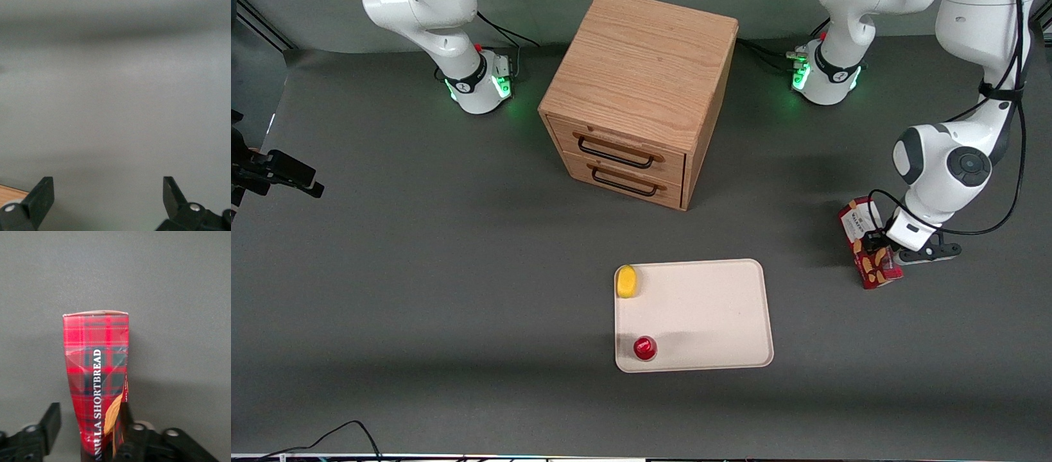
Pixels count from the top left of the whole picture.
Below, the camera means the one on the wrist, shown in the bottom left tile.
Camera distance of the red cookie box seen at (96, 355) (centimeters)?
Close to 10.8 cm.
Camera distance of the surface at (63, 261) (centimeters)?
Close to 21.6 cm.
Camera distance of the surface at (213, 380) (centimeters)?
Close to 22.4 cm.
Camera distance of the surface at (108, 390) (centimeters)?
Close to 11.2 cm.
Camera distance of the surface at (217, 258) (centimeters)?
Close to 22.2 cm.
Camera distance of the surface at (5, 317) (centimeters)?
Close to 21.5 cm.
